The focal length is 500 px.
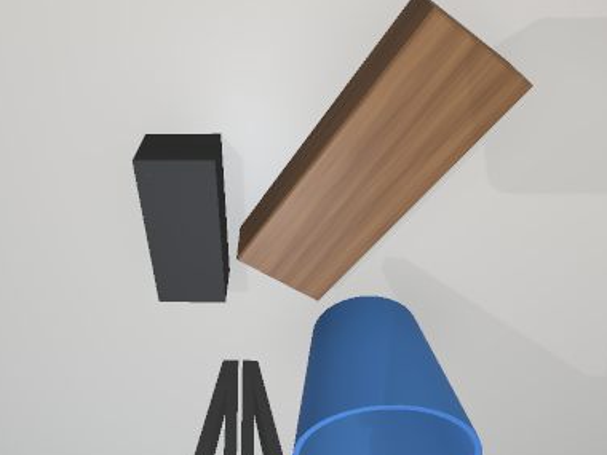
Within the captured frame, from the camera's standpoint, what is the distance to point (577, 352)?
332 millimetres

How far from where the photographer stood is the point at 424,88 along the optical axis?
0.201 m

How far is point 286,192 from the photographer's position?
227 millimetres

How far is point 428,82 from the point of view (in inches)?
7.85

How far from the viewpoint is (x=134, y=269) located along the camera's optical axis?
283mm

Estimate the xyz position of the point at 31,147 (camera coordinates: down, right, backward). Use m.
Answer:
(-0.039, -0.134, -0.238)

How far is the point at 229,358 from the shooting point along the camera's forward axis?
0.329 meters

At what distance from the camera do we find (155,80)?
223 mm

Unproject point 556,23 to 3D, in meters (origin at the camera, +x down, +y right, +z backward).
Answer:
(-0.079, 0.097, -0.220)

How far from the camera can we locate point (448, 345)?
0.326 m

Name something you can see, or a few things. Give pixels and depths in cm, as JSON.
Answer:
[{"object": "block", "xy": [379, 147], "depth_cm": 21.3}, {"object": "cup", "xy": [384, 444], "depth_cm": 29.4}]
